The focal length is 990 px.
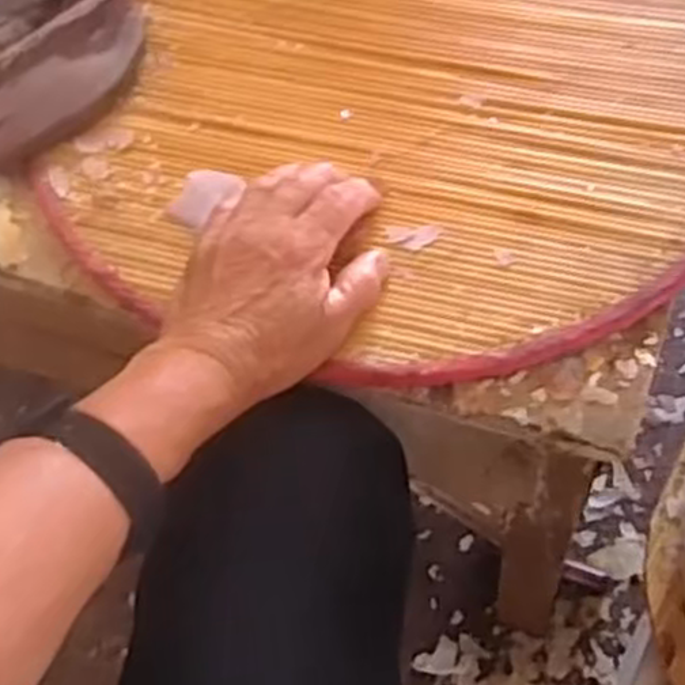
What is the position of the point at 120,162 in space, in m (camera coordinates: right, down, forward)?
(-0.124, -0.101, 0.577)

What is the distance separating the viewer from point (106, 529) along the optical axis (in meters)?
0.39

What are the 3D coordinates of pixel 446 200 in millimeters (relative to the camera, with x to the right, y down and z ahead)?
(57, -77, 539)

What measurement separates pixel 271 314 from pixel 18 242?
0.584 feet

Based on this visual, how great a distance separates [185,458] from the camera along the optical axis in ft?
1.43

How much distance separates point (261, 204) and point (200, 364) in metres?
0.10

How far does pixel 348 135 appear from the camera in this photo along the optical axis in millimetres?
572

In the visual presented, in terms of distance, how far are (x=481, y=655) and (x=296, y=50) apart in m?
0.55

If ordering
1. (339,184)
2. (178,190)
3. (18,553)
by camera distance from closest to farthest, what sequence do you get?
(18,553) → (339,184) → (178,190)

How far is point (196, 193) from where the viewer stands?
55.8 centimetres

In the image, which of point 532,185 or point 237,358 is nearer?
point 237,358

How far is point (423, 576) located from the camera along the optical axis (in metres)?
0.90

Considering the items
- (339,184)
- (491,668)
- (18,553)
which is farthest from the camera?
(491,668)

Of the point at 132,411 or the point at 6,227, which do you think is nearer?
the point at 132,411

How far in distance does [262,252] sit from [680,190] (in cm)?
22.5

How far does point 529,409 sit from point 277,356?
126 millimetres

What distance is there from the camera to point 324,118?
0.58m

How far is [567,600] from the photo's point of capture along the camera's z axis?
0.89 metres

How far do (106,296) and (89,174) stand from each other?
78mm

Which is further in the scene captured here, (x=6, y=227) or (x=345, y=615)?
(x=6, y=227)

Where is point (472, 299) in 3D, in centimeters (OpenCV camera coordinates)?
(6.7, -2.2, 50.4)

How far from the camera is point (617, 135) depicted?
551mm

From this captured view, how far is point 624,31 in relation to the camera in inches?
23.09
